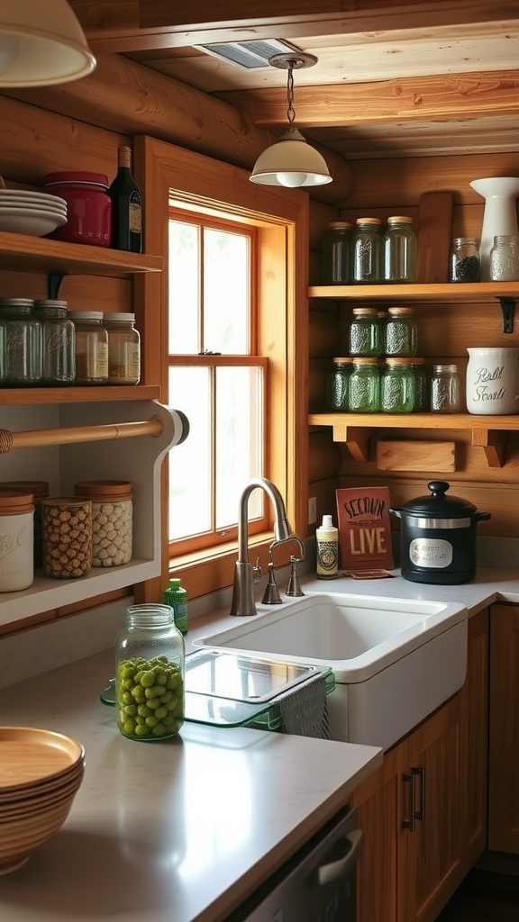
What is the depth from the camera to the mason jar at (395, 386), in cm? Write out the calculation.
Edge pixels: (398, 357), (397, 414)
True size parallel to the image plane ≈ 18.9 cm
Apparent size = √((398 − 397)² + (414 − 357)²) = 57 px
Focal length ≈ 1080 px
Distance = focal length × true size ÷ apparent size = 1080 × 18.9 ÷ 57 = 358.1 cm
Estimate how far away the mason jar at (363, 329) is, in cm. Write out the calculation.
Edge pixels: (365, 307), (365, 357)
True size parallel to the image plane ≈ 17.2 cm
Apparent size = 357 − 307 = 50 px
Distance = focal length × true size ÷ apparent size = 1080 × 17.2 ÷ 50 = 371.5 cm
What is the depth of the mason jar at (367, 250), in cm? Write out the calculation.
Edge pixels: (367, 217), (367, 284)
True size parallel to the image plane ≈ 22.7 cm
Apparent size = 284 − 217 = 67 px
Distance = focal length × true size ÷ apparent size = 1080 × 22.7 ÷ 67 = 365.9 cm
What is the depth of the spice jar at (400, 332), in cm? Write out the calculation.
Edge pixels: (401, 306), (400, 357)
True size parallel to the image plane ≈ 17.3 cm
Apparent size = √((401 − 400)² + (357 − 306)²) = 51 px
Distance = focal length × true size ÷ apparent size = 1080 × 17.3 ÷ 51 = 366.4 cm
